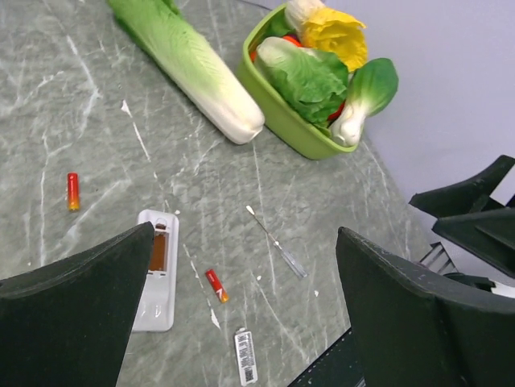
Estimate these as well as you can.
In gripper-forward terms, how far away is the battery seen at x=213, y=280 from the tips, in mm? Digits only.
84
How much left-right adjustment before the fingers are lined up with the battery seen at x=213, y=280, in mm? Digits only. Positive means right.
-48
Should the hand be moved left or right to match up with the green bowl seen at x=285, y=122?
right
How far away does the green bowl sit from the point where this was shot, in mm? Digits only.
544
